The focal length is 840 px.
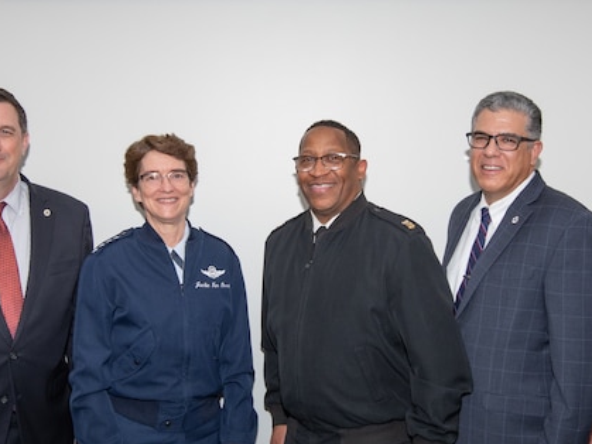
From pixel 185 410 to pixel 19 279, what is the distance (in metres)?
0.65

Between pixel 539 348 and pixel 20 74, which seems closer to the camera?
pixel 539 348

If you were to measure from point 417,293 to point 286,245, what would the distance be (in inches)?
18.4

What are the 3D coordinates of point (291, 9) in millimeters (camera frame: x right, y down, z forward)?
(-14, -802, 3091)

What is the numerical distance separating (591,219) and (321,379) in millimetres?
879

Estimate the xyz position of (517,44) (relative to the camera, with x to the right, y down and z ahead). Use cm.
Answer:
(83, -66, 302)

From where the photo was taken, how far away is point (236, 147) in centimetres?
316

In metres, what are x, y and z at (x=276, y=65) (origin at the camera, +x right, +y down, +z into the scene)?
(-0.07, -0.59, 3.12)

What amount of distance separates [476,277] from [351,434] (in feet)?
1.82

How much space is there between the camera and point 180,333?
8.24 ft

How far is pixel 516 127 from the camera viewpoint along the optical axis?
2.36 m

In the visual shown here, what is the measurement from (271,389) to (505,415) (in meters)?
0.74

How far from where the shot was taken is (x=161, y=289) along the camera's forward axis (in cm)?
252

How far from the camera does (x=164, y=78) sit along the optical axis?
3.15 m

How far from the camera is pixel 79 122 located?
10.5ft

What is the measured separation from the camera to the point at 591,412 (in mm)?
2293

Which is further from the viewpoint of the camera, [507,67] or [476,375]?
[507,67]

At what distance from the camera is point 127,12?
313cm

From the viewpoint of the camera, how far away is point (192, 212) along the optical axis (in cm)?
319

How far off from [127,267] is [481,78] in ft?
4.73

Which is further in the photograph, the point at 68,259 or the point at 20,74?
the point at 20,74
